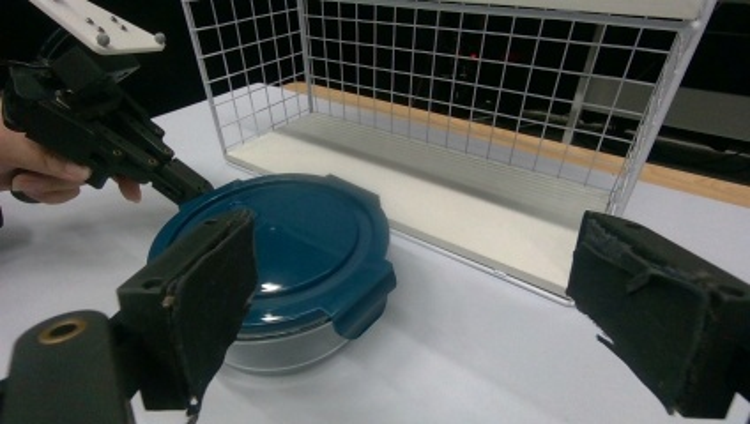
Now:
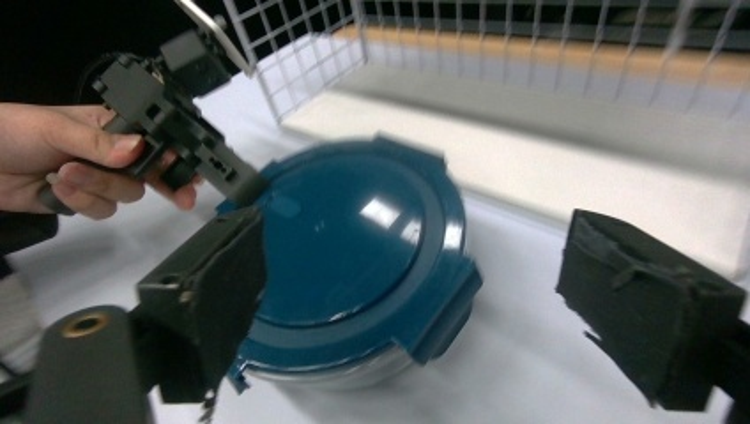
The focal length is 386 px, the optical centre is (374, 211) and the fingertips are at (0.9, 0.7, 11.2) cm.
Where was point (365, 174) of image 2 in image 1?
[313, 198]
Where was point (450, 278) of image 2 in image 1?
[372, 273]
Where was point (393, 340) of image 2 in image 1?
[321, 308]
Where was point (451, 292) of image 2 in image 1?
[372, 283]
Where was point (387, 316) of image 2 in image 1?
[318, 294]
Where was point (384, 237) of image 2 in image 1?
[324, 242]
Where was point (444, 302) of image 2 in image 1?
[365, 290]
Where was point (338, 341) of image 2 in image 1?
[274, 310]
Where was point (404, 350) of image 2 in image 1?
[329, 319]
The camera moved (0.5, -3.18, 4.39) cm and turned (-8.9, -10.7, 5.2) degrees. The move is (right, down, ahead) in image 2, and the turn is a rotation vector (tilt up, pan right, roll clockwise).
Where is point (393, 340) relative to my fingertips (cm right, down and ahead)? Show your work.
In image 1: (321, 308)
Lens distortion: small
Corrected for the turn = (321, 308) rotated by (8.9, 10.7, -5.2) degrees = (400, 247)
Disparity in y = 247 - 340 = -93 px
Pixels from centre = 247 - 211 = 36 px
Depth = (focal length · move down - pixels from centre · move ahead) / disparity = (386 · (-3.18) - 36 · 4.39) / (-93) = (-1227.48 - 158.04) / (-93) = -1385.52 / (-93) = 14.9 cm
Right of the camera = (x - centre x) · depth / focal length = (393 - 374) · 14.9 / 386 = 0.7 cm
Down from the camera = (y - centre y) · depth / focal length = (340 - 211) · 14.9 / 386 = 5.0 cm
Offset = (right, down, depth) - fingertips = (0.7, 5.0, 14.9) - (0.9, 0.7, 11.2) = (-0.2, 4.3, 3.7) cm
If I closed now, would that point be between the fingertips? no
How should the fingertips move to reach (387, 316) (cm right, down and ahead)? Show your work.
In image 1: (318, 294)
Lens distortion: small
Corrected for the turn = (318, 294) rotated by (8.9, 10.7, -5.2) degrees = (396, 234)
Disparity in y = 234 - 316 = -82 px
Pixels from centre = 234 - 211 = 23 px
Depth = (focal length · move down - pixels from centre · move ahead) / disparity = (386 · (-3.18) - 23 · 4.39) / (-82) = (-1227.48 - 100.97) / (-82) = -1328.45 / (-82) = 16.2 cm
Right of the camera = (x - centre x) · depth / focal length = (387 - 374) · 16.2 / 386 = 0.5 cm
Down from the camera = (y - centre y) · depth / focal length = (316 - 211) · 16.2 / 386 = 4.4 cm
Offset = (right, down, depth) - fingertips = (0.5, 4.4, 16.2) - (0.9, 0.7, 11.2) = (-0.4, 3.7, 5.0) cm
If I closed now, would that point be between the fingertips? no
